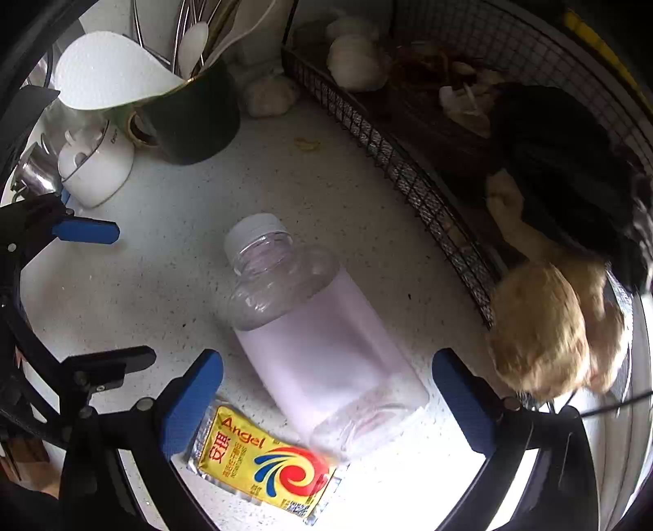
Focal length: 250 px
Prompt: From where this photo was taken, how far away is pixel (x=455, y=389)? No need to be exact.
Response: 8cm.

